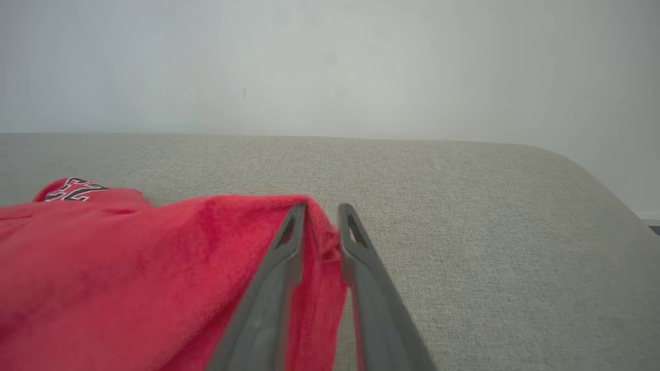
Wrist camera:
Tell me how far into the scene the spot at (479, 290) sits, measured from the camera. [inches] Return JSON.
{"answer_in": 6.7}
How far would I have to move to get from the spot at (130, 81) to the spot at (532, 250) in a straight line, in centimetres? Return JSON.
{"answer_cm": 65.0}
